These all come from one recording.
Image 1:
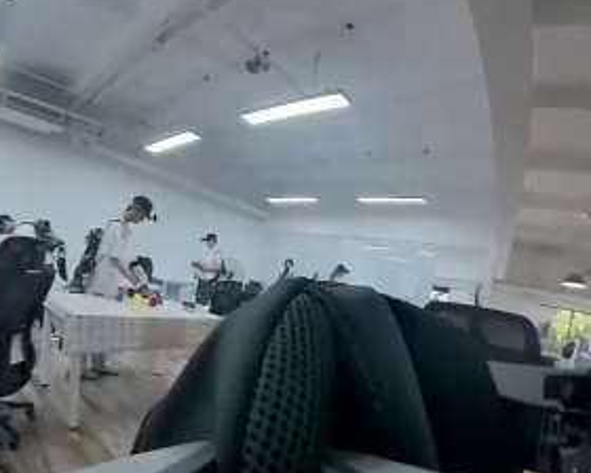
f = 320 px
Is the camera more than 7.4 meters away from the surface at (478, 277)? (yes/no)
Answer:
no
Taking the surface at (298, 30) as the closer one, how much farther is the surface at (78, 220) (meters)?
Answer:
around 1.5 meters
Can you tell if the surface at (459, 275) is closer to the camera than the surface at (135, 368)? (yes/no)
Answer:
no
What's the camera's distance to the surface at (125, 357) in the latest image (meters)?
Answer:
around 3.0 meters
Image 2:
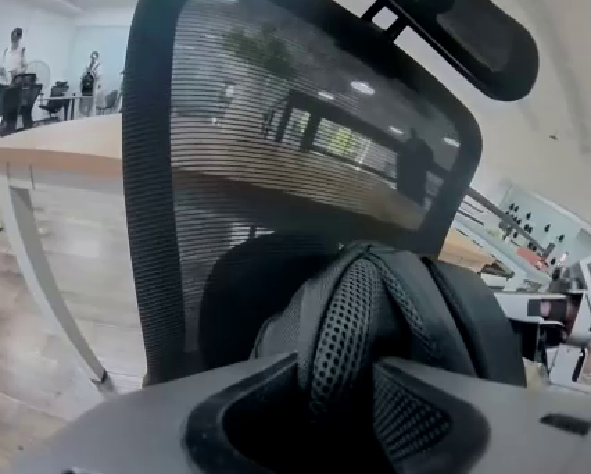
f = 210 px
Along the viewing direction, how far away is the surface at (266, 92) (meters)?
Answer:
around 0.2 meters
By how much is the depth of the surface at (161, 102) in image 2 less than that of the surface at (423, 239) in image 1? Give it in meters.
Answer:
5.9 meters
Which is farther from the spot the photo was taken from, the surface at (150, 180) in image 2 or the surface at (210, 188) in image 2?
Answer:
the surface at (210, 188) in image 2
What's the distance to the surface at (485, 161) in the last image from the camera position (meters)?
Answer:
around 4.5 meters
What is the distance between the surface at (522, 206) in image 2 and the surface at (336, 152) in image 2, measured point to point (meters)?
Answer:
around 8.2 meters
